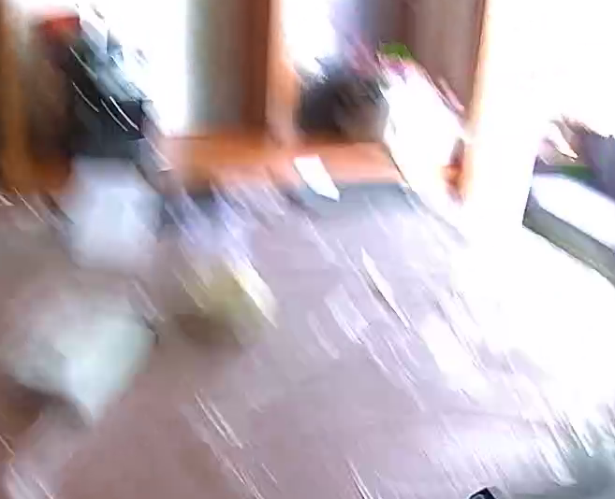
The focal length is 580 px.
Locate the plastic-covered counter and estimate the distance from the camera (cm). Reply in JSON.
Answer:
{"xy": [226, 479], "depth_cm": 24.3}

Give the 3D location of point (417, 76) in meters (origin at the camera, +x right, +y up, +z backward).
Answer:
(0.415, 0.646, -2.046)

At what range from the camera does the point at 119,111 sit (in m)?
1.420

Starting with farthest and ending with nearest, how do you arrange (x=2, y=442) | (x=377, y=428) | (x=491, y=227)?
(x=491, y=227)
(x=377, y=428)
(x=2, y=442)

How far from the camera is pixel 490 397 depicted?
32.3 cm

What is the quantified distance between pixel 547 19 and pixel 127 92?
1.434 metres

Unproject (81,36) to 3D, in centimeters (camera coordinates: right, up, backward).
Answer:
(-62.8, 64.5, -151.5)

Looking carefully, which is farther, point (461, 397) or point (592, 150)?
point (592, 150)

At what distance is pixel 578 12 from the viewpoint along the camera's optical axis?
2363 mm

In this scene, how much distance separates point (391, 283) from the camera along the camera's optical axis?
1.443 feet

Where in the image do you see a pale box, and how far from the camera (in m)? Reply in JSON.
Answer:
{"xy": [76, 353], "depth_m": 0.290}

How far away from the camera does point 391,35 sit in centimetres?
198.9

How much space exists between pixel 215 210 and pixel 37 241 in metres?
0.165

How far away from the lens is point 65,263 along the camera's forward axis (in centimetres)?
41.6

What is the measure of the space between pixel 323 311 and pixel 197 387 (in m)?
0.118

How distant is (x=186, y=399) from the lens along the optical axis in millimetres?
291

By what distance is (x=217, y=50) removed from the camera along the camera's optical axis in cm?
192.0

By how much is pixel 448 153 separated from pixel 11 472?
184.9 centimetres

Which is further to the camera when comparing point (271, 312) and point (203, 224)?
point (203, 224)
